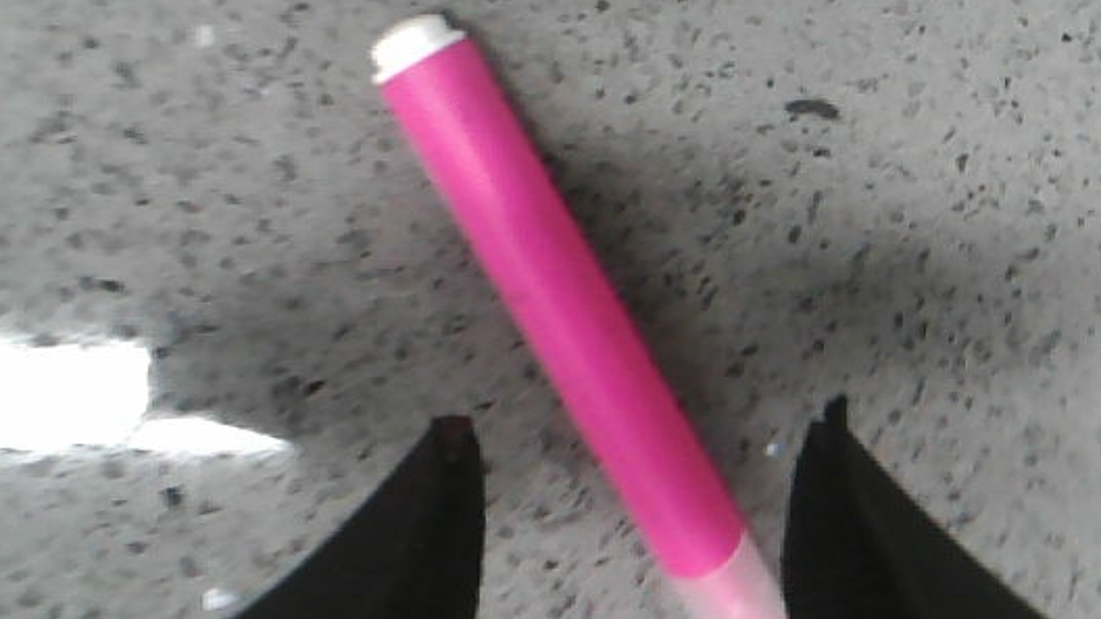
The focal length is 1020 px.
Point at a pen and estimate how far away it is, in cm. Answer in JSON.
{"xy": [541, 286], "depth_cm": 15.7}
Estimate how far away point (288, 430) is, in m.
0.163
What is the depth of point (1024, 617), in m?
0.079
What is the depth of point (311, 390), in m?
0.164
